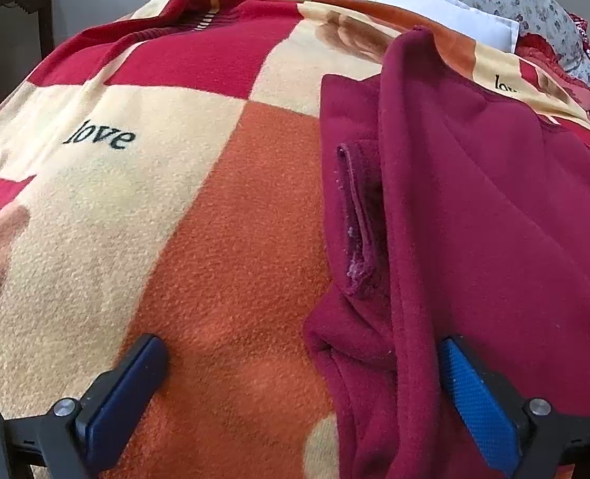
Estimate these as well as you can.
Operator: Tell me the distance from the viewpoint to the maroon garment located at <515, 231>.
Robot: 4.8 inches
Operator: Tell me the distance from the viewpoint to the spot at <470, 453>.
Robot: 3.4 inches
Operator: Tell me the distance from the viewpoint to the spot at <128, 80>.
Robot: 7.6 inches
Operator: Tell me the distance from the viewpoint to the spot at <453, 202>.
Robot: 4.9 inches
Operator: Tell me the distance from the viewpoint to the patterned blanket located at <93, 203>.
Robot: 4.9 inches
